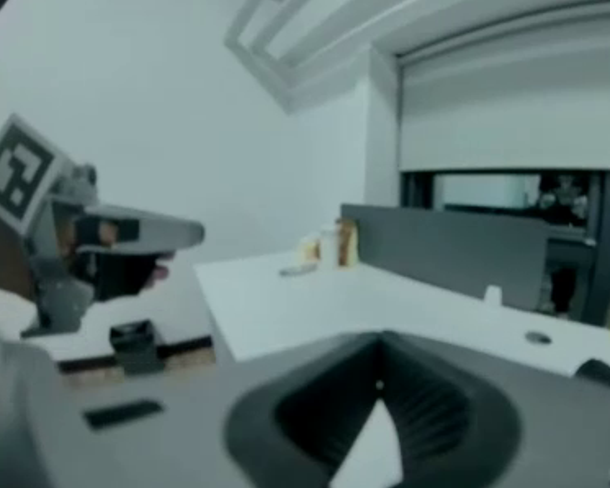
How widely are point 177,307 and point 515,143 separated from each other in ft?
6.142

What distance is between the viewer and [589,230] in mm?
463

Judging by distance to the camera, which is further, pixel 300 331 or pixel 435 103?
pixel 435 103

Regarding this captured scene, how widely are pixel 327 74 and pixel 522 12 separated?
103.4 cm

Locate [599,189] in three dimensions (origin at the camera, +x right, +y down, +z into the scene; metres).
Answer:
(0.917, -0.149, 0.411)

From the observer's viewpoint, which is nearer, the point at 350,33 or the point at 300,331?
the point at 300,331

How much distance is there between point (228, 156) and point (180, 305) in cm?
92.4

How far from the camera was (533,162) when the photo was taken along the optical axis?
22.18 inches

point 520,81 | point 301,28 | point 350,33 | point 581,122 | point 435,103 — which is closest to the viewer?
point 581,122

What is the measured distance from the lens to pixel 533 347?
0.349m

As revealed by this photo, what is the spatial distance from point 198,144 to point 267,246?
75.7cm

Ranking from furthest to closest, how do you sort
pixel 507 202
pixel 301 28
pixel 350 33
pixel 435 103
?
pixel 301 28 → pixel 350 33 → pixel 435 103 → pixel 507 202

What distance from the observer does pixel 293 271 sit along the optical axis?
3.035 ft

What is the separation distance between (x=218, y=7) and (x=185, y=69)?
20.34 inches

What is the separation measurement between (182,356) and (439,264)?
1.571 metres

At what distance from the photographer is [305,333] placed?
21.59 inches

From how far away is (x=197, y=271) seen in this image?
0.990 meters

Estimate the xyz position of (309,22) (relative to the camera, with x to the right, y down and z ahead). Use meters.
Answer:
(-0.057, -1.303, 1.157)

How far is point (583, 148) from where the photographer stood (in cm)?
40.8

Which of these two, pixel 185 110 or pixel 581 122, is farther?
pixel 185 110

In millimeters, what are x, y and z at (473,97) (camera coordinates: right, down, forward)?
(638, -582, 710)

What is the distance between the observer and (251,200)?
1.600 meters

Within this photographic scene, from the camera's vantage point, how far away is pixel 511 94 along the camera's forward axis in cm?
57.8
